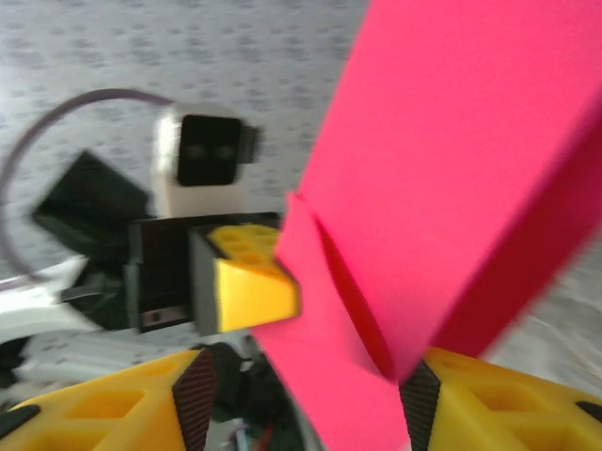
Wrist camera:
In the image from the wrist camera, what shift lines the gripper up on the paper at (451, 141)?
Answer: right 30 millimetres, up 55 millimetres
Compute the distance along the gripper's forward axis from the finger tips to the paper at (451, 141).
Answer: roughly 7 millimetres
